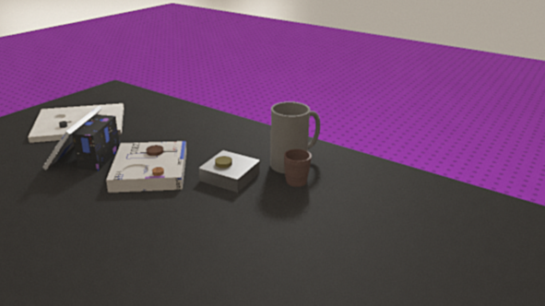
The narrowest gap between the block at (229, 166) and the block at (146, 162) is 2.9 cm.
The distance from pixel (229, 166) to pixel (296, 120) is 14.2 cm.
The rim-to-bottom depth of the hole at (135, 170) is 0.4 cm.
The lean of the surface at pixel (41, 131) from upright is 89 degrees.
